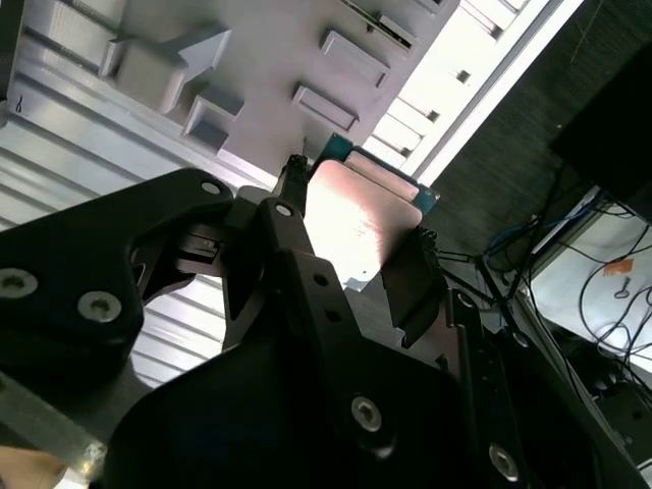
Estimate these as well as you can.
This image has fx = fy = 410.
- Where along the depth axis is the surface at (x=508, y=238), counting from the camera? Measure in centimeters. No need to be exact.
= 134
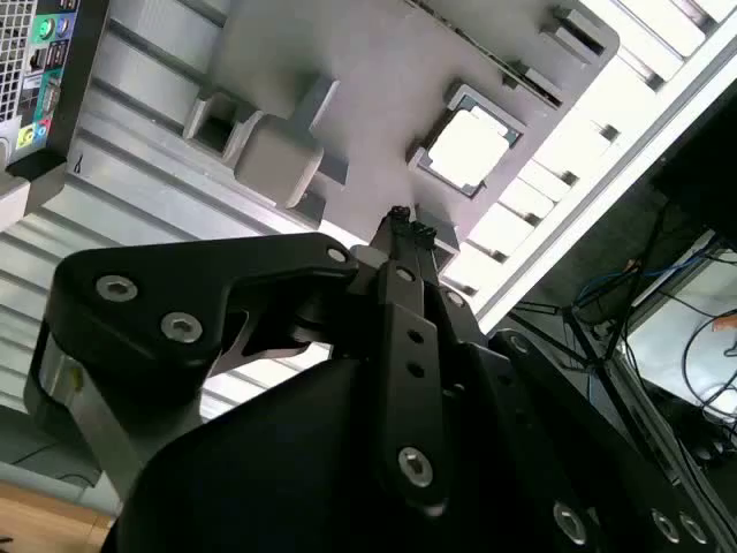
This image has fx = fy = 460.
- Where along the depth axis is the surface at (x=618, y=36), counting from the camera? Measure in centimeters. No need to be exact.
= 28
